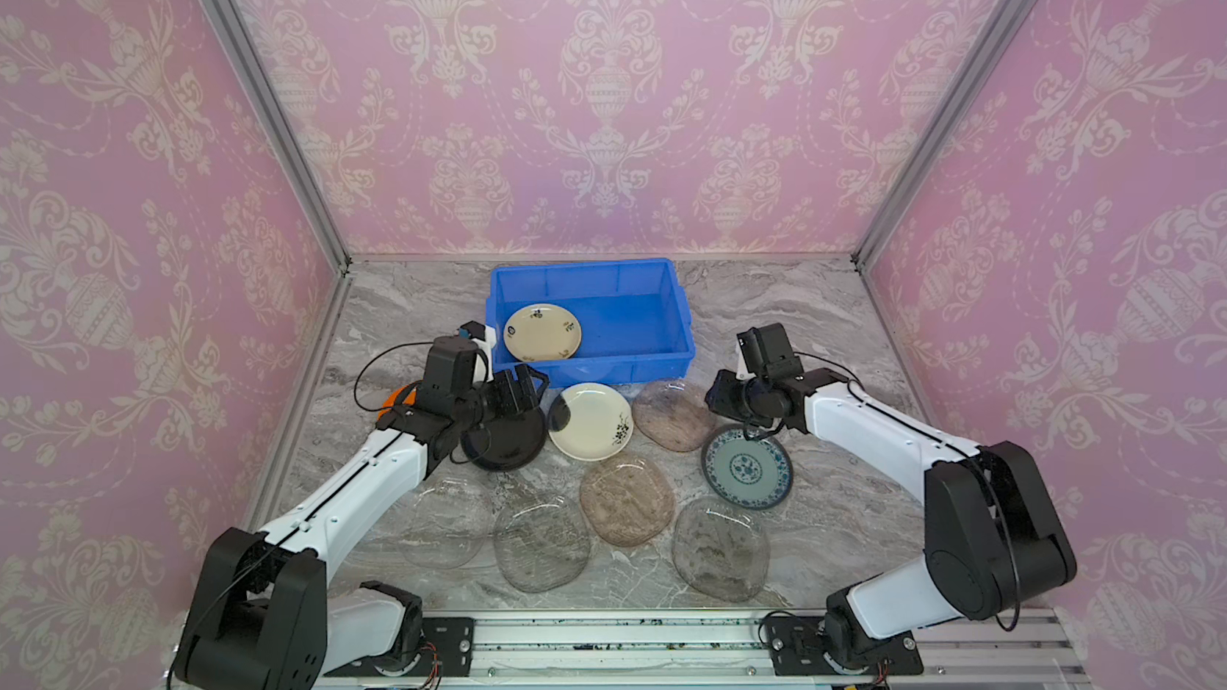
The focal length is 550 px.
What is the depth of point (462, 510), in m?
0.881
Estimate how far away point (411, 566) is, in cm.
82.0
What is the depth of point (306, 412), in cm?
101.7
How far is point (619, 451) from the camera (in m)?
0.927
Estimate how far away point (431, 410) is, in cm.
67.2
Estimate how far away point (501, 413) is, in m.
0.771
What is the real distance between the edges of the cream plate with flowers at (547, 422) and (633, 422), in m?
0.153
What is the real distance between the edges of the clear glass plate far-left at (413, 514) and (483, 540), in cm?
12.3
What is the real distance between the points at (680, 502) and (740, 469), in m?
0.119
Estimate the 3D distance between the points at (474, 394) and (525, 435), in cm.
24.1
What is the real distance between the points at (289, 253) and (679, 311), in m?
0.766
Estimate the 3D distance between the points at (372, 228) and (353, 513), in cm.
85.8
